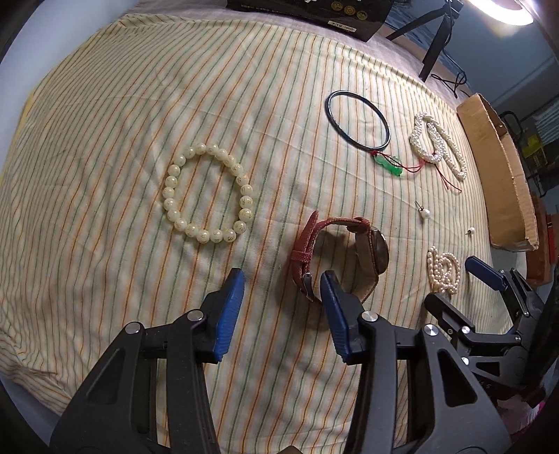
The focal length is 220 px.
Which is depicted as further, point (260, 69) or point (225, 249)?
point (260, 69)

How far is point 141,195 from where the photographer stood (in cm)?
11.3

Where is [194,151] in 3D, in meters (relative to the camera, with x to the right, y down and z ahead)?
(-0.054, -0.044, 0.126)

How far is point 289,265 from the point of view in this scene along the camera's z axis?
0.415 feet

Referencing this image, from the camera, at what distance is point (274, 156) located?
140mm

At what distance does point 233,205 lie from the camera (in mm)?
127

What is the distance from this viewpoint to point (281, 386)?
0.108 meters

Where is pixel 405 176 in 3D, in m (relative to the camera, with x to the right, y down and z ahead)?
(0.112, -0.039, 0.166)

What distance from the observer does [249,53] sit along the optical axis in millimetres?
161

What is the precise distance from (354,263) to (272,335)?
0.071m

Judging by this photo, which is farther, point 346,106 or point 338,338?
point 346,106

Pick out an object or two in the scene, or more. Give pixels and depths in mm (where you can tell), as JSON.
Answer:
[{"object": "watch", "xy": [346, 258], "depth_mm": 136}, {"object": "striped cloth", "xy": [104, 105]}]

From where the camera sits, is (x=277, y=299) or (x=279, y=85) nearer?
(x=277, y=299)

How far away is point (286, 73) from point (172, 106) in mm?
105

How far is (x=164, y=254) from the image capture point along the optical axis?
11.1 centimetres

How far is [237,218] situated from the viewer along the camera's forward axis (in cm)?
12.5

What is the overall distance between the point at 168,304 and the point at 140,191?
0.070m

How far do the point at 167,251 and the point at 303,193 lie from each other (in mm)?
91
